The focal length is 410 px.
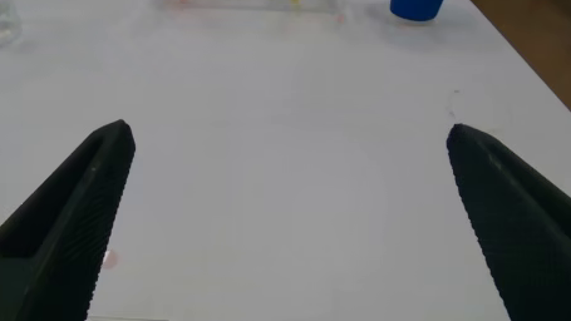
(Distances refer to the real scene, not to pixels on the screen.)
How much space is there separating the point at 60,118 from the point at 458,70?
396 mm

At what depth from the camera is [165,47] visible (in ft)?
1.442

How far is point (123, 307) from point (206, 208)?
0.274ft

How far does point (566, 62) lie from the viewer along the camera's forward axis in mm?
2008

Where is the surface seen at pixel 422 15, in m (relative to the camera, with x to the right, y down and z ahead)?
(0.167, -0.178, 0.506)

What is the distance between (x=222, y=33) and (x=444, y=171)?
0.951 feet

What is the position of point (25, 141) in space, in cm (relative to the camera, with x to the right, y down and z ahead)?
(-21.1, -1.6, 31.6)

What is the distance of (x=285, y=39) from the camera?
0.468 metres

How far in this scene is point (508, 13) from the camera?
2.386m

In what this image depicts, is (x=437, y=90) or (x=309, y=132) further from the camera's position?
(x=437, y=90)

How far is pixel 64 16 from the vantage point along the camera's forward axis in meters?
0.476

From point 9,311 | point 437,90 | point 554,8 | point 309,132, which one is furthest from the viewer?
point 554,8

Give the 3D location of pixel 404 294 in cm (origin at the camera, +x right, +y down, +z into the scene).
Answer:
(7.0, 7.9, 24.7)

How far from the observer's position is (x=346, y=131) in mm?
355

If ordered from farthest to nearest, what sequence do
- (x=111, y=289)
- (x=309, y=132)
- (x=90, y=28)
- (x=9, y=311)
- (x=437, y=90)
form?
(x=90, y=28) > (x=437, y=90) > (x=309, y=132) > (x=111, y=289) > (x=9, y=311)

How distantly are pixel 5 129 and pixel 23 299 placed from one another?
31.7 centimetres

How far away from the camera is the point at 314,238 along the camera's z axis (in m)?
0.270

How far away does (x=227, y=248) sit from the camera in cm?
25.9

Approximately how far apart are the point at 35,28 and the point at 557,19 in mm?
2726

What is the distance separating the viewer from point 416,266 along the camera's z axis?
262mm

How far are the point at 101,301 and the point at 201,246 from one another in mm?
66

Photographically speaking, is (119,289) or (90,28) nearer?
(119,289)

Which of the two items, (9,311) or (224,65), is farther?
(224,65)
